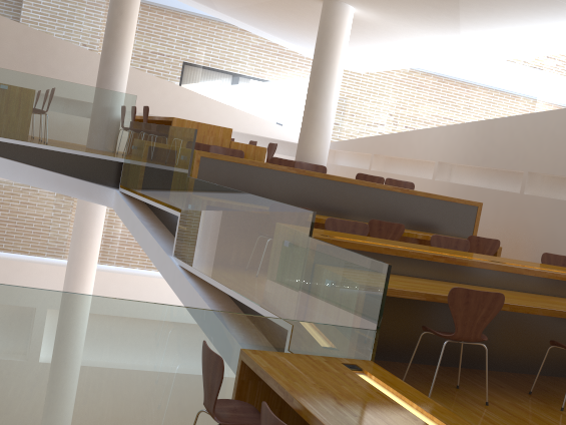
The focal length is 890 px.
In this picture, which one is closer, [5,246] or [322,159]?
[322,159]

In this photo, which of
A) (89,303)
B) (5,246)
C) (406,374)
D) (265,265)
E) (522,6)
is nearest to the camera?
(89,303)

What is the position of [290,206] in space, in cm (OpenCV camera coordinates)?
(5, -4, 622)

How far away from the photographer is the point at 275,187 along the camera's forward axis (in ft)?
28.7

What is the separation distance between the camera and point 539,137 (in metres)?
9.97

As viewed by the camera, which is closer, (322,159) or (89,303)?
(89,303)

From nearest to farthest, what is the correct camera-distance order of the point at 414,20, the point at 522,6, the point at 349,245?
the point at 349,245 < the point at 522,6 < the point at 414,20

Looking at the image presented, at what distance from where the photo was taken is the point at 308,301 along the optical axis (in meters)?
5.75

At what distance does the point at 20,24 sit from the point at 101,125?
4.76m

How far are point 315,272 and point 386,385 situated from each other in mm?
1462

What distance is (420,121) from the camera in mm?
13126

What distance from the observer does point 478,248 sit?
879 centimetres

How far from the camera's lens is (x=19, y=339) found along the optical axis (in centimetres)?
445

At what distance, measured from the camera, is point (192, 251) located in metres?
8.01

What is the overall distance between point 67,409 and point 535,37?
778cm

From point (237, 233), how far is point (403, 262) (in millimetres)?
1522

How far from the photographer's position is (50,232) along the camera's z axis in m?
15.2

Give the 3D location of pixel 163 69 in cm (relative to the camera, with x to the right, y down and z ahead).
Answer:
(-203, -244, 1555)

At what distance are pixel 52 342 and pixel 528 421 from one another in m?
2.68

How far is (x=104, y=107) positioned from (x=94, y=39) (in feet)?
16.0

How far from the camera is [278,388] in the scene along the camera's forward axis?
4.02 m

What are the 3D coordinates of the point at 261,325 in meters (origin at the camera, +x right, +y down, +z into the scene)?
(-0.11, 0.60, 4.73)

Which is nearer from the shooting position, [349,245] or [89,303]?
[89,303]
